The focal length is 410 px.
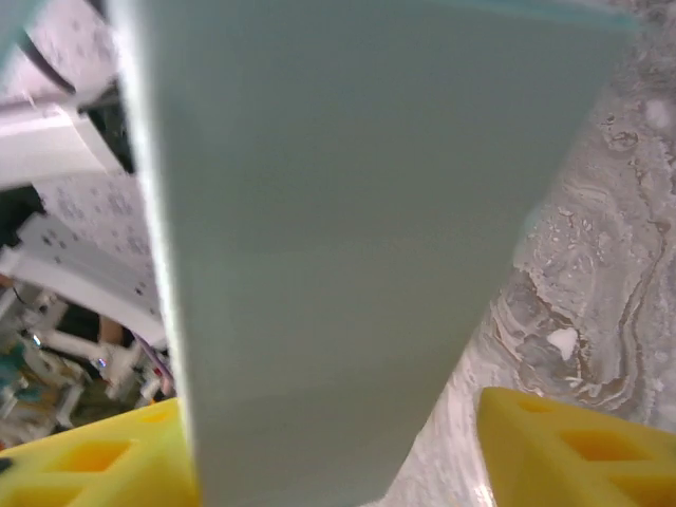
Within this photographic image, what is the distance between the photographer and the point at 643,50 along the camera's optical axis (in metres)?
0.332

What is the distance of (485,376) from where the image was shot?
0.976 feet

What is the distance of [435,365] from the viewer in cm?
6.9

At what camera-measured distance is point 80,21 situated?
2.095ft

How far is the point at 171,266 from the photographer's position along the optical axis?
0.045 metres

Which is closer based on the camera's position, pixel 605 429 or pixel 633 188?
pixel 605 429

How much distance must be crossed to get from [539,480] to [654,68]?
0.371 m

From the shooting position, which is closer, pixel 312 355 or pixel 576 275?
pixel 312 355

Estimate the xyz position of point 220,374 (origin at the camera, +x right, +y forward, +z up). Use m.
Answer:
(-0.016, 0.056, -0.016)

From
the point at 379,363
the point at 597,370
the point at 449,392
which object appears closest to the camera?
the point at 379,363

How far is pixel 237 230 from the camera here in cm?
4.4

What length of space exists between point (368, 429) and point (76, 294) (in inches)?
19.08

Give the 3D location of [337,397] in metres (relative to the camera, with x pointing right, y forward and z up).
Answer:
(0.000, 0.068, -0.024)

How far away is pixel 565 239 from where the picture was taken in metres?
0.301

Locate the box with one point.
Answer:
[338, 211]

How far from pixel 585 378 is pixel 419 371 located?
224 mm

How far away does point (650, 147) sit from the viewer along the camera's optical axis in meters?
0.284

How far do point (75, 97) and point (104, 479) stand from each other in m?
0.333
